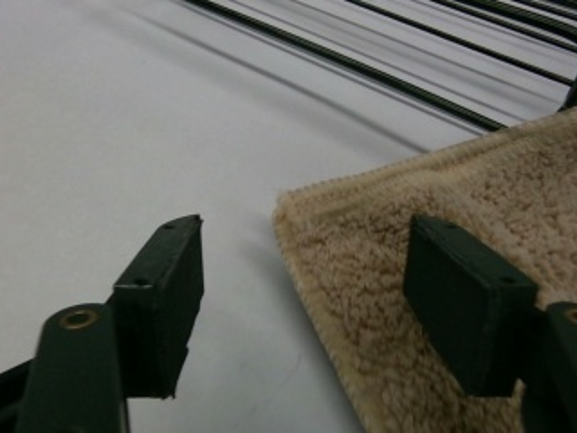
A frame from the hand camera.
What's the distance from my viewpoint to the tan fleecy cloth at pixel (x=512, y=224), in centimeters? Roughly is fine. About 11 cm from the camera.
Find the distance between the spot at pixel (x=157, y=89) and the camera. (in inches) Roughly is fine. 7 in or so.
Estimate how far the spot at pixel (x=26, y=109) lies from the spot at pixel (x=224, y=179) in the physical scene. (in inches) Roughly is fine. The distance is about 4 in.
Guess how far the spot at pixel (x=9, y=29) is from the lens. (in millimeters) The depth is 201 mm.
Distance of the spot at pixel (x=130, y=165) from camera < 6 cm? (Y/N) N.
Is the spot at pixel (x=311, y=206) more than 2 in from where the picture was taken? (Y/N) Y.
